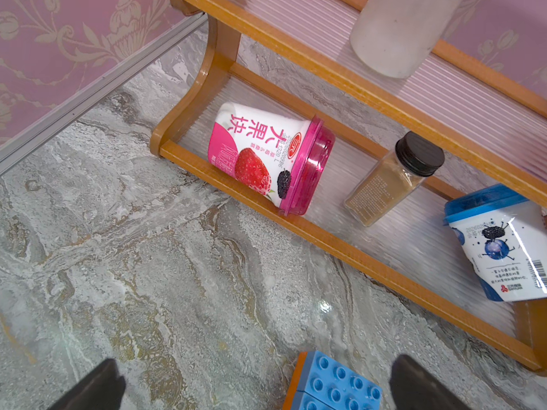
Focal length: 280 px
Q1. Please tell me the depth of the blue slab at (331,382) as seen from the camera. (in inches)
A1. 8.9

Q2. Horizontal alignment with the blue slab at (331,382) requires moving which way, left or right?
A2. right

Q3. Give the up/down error between the gripper's forward axis and the blue slab at (331,382), measured in the wrist camera view. (in inches)
A3. down by 5.1

